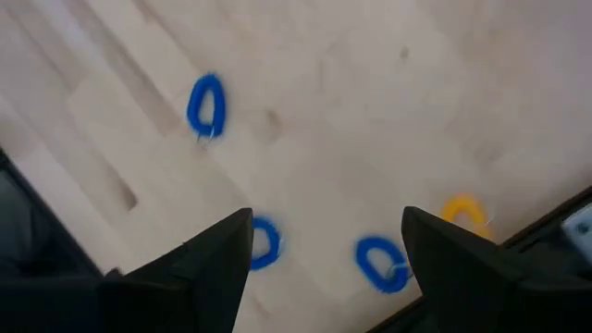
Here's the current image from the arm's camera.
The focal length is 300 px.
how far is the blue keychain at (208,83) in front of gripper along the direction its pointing 204 mm.
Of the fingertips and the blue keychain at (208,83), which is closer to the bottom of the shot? The fingertips.
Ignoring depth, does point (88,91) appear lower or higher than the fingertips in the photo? Higher.
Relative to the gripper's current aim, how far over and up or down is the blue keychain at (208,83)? 97 mm left; 31 mm up.
